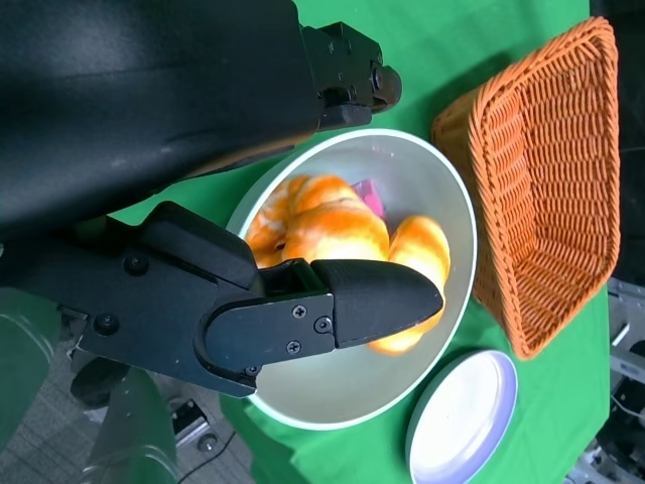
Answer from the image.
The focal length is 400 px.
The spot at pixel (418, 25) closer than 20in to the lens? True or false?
True.
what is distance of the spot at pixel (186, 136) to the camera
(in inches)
Maybe 3in.
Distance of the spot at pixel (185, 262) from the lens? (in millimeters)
I'd estimate 102mm.
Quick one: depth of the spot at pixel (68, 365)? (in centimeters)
87cm from the camera.
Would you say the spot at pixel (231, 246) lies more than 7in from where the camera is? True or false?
False.
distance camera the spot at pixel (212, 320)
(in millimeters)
About 103mm from the camera.
